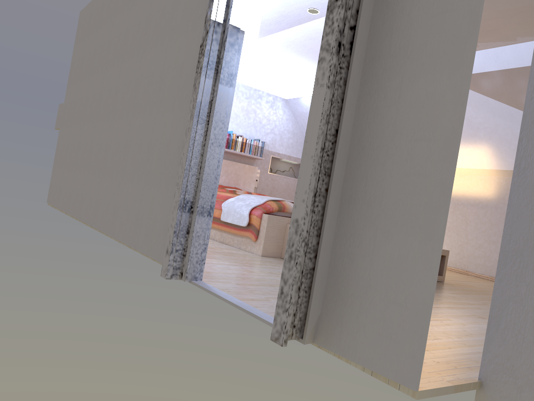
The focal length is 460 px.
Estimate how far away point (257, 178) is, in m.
7.446
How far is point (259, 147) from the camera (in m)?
7.213
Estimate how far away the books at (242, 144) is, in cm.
710.5
